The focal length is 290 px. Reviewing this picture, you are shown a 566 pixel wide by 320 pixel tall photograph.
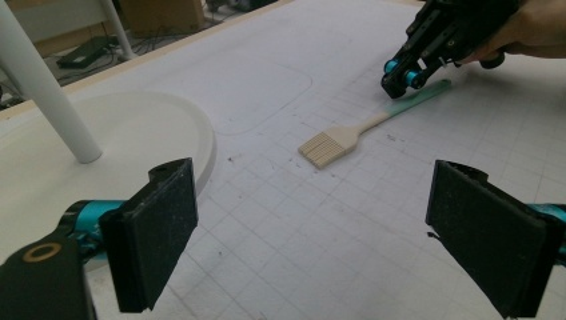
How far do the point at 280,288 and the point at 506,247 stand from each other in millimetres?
128

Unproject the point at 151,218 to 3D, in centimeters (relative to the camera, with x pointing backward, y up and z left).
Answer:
(-6.8, -1.4, 3.1)

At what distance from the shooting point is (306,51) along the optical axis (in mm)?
403

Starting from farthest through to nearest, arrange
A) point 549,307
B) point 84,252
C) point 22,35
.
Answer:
point 22,35 > point 549,307 > point 84,252

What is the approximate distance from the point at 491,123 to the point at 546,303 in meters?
0.170

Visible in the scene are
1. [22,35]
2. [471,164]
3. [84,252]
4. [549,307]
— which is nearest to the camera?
[84,252]

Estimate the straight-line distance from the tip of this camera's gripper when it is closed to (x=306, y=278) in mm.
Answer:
88

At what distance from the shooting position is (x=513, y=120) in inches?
10.74

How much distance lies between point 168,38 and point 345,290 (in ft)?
7.758

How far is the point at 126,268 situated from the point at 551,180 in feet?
0.936

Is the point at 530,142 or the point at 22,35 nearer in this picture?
the point at 22,35

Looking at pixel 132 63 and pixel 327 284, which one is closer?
pixel 327 284

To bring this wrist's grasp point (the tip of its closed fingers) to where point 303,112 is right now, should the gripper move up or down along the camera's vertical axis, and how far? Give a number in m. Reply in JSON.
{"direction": "up", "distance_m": 0.054}

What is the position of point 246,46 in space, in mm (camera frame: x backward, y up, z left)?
(-425, 166, 53)

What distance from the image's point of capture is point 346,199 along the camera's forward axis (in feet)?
0.700

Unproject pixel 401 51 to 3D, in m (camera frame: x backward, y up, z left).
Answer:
(-0.299, 0.112, -0.124)

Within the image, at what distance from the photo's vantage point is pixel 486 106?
0.292 metres

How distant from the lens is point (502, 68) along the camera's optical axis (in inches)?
13.71

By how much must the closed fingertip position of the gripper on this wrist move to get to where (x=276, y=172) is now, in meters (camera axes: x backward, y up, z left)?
(-0.123, -0.005, 0.015)

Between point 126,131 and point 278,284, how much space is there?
0.199 meters

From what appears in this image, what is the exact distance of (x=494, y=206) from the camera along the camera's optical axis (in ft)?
0.225

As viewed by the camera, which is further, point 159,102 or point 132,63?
point 132,63

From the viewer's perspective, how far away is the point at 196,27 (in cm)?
217.9

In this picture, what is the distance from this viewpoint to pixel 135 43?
2090mm

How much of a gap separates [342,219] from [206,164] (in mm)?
114

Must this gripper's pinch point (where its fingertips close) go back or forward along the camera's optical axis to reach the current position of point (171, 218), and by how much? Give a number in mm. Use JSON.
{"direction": "back", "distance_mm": 33}

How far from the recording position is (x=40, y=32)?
1477 millimetres
